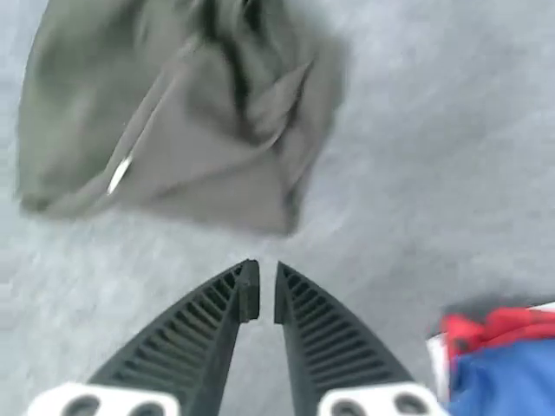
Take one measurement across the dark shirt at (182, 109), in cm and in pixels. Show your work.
Physical size ≈ 19.1 cm
Edge pixels: (21, 98), (331, 121)
Apparent size = sqrt((331 - 21)^2 + (121 - 98)^2) = 311 px
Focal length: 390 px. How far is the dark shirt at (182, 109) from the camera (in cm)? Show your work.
Distance = focal length * physical size / apparent size = 390 * 19.1 / 311 = 24.0 cm
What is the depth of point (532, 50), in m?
0.267
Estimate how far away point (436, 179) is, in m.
0.270
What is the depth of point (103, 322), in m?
0.259
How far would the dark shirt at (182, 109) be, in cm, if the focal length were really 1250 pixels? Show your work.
Distance = focal length * physical size / apparent size = 1250 * 19.1 / 311 = 76.8 cm
